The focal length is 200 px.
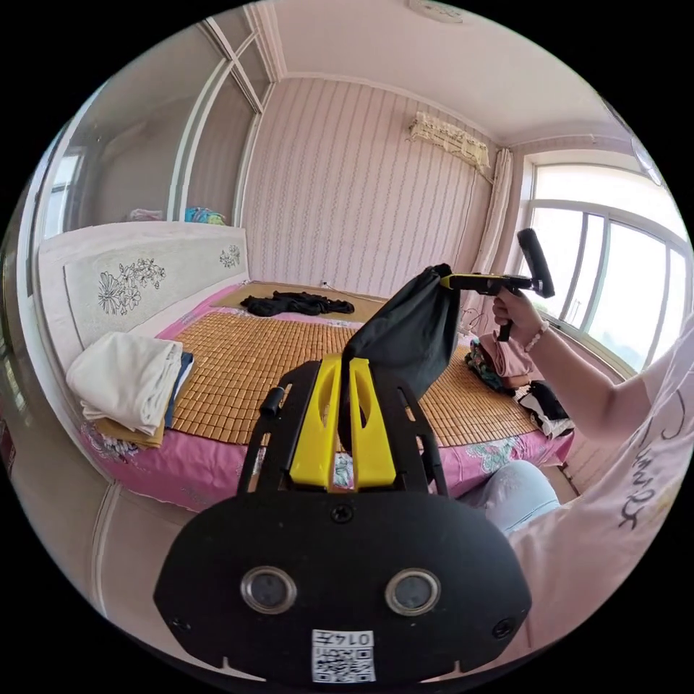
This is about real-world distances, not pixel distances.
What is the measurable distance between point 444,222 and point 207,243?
2.46 meters

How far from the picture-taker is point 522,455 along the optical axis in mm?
583

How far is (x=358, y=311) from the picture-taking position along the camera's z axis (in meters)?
1.67

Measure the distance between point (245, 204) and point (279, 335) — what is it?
1842 millimetres

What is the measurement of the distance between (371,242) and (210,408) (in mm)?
2187

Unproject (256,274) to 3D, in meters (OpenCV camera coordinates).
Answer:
(-1.070, -0.910, 2.077)

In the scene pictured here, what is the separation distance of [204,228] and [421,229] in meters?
2.17

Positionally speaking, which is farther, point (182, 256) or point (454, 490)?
point (182, 256)

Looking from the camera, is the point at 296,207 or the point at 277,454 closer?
the point at 277,454

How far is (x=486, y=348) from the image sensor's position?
3.127 ft

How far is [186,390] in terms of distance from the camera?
562 millimetres

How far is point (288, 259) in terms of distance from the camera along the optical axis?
2.06 m

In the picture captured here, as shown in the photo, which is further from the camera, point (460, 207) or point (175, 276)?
point (460, 207)

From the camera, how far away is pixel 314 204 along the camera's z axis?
1.80 metres

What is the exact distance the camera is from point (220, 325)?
39.70 inches

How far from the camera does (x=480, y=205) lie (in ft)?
6.14

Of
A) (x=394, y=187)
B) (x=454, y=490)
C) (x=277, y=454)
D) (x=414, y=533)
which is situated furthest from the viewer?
(x=394, y=187)

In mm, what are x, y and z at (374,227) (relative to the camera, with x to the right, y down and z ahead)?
(262, -1395, 1982)

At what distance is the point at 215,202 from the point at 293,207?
0.91 metres

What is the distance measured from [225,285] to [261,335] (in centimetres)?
98.4

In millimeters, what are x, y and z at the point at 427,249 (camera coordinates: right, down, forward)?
(923, -1255, 2144)

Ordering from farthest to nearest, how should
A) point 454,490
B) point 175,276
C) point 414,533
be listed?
1. point 175,276
2. point 454,490
3. point 414,533

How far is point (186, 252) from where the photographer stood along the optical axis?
93.0 cm
